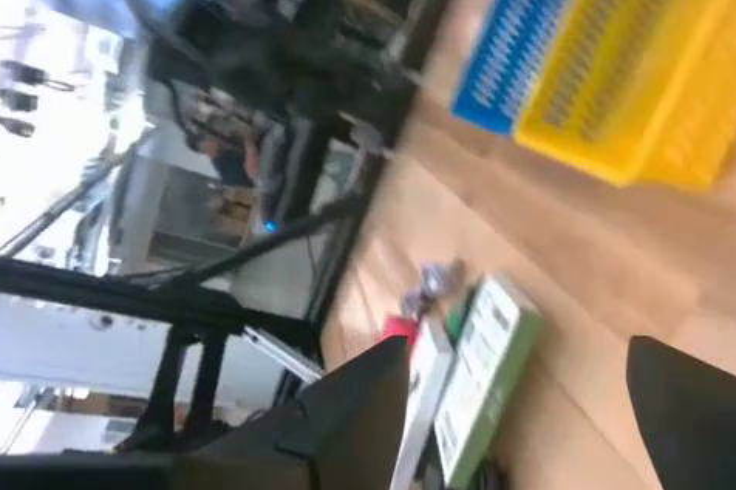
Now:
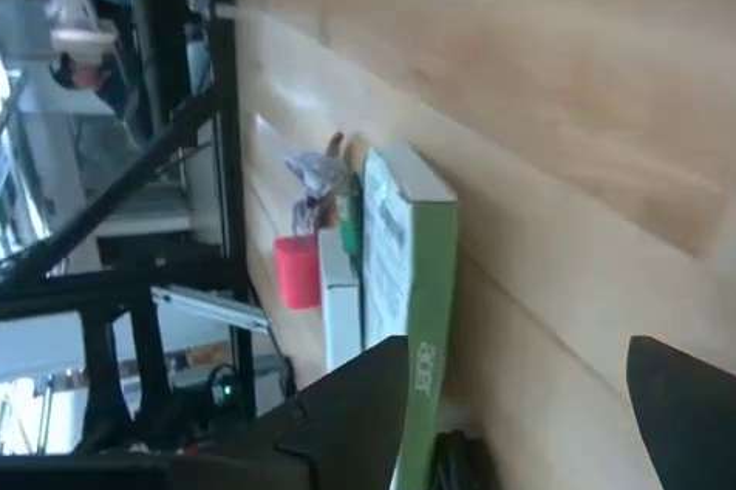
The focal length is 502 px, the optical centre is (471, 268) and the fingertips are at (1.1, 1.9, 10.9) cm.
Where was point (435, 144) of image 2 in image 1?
[528, 283]
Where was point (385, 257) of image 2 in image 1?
[488, 336]
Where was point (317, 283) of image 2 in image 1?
[410, 349]
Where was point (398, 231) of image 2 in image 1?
[504, 322]
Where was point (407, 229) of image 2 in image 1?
[513, 319]
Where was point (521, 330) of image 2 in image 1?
[556, 401]
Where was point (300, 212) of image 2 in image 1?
[408, 302]
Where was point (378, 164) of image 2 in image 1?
[492, 283]
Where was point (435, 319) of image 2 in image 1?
[508, 381]
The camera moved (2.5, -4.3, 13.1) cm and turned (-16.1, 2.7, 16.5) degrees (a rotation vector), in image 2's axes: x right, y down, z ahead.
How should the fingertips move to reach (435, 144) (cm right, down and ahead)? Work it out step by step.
In image 1: (528, 283)
Lens distortion: small
With the camera's turn undone = (528, 283) rotated by (16.1, -2.7, -16.5) degrees = (487, 127)
Disparity in x = 487 − 435 = 52 px
Pixels from centre = 487 − 471 = 16 px
Depth = (focal length × move right − pixels from centre × move ahead) ÷ disparity = (502 × 2.5 − 16 × 13.1) ÷ 52 = (1255 − 209.6) ÷ 52 = 1045.4 ÷ 52 = 20.1 cm
Right of the camera = (x − centre x) × depth ÷ focal length = (435 − 471) × 20.1 ÷ 502 = -1.4 cm
Down from the camera = (y − centre y) × depth ÷ focal length = (144 − 268) × 20.1 ÷ 502 = -5.0 cm
From the fingertips = (right, down, depth) − fingertips = (-1.4, -5.0, 20.1) − (1.1, 1.9, 10.9) = (-2.5, -6.9, 9.2) cm
Is that point where the fingertips would close? no
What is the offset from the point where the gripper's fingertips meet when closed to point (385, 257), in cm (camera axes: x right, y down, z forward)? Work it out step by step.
In image 1: (488, 336)
Lens distortion: small
With the camera's turn undone = (488, 336) rotated by (16.1, -2.7, -16.5) degrees = (463, 192)
Disparity in x = 463 − 385 = 78 px
Pixels from centre = 463 − 471 = -8 px
Depth = (focal length × move right − pixels from centre × move ahead) ÷ disparity = (502 × 2.5 − (-8) × 13.1) ÷ 78 = (1255 − (-104.8)) ÷ 78 = 1359.8 ÷ 78 = 17.4 cm
Right of the camera = (x − centre x) × depth ÷ focal length = (385 − 471) × 17.4 ÷ 502 = -3.0 cm
Down from the camera = (y − centre y) × depth ÷ focal length = (257 − 268) × 17.4 ÷ 502 = -0.4 cm
From the fingertips = (right, down, depth) − fingertips = (-3.0, -0.4, 17.4) − (1.1, 1.9, 10.9) = (-4.1, -2.3, 6.5) cm
Is that point where the fingertips would close? no
